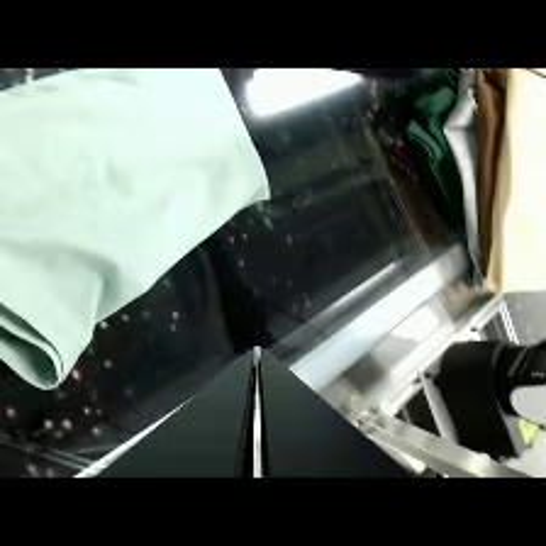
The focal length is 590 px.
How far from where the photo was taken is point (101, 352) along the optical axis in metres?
0.474

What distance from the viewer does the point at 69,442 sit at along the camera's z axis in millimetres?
451

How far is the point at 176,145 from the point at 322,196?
0.674ft

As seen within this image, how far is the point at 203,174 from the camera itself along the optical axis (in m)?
0.521

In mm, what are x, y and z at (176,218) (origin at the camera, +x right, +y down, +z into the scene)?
(-66, -54, 495)

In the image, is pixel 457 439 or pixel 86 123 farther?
pixel 457 439

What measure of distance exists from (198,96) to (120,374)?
255mm

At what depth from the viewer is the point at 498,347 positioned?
2.287ft

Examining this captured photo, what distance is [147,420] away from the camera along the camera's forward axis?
0.493 metres

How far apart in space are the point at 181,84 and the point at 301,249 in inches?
8.36

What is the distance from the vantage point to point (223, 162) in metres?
0.537

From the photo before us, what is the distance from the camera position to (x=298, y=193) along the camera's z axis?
2.075 ft

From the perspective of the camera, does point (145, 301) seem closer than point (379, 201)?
Yes

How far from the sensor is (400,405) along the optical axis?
0.679 metres

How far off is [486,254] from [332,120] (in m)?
0.305

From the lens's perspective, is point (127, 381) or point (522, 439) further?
point (522, 439)

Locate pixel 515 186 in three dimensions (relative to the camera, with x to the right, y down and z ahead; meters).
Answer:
(0.338, -0.125, 0.758)

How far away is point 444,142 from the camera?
0.779 meters

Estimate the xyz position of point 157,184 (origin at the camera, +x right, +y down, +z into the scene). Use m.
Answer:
(-0.081, -0.082, 0.489)

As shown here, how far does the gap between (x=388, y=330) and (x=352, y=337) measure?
0.066 metres
